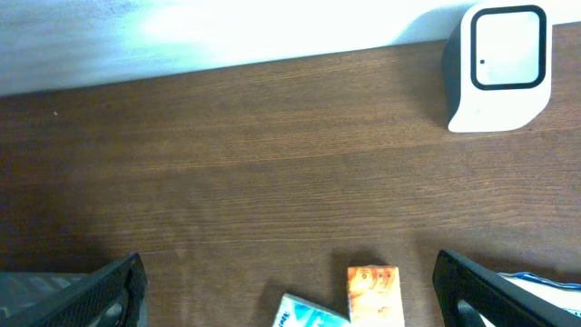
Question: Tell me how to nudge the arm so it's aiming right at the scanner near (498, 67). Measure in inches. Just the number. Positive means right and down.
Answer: [8.7, -1.1]

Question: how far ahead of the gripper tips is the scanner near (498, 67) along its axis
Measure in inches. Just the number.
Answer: 10.0

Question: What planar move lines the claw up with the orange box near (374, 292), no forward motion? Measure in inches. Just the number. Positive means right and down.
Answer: [3.4, 7.1]

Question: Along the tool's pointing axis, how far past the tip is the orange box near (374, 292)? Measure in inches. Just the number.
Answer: 5.6

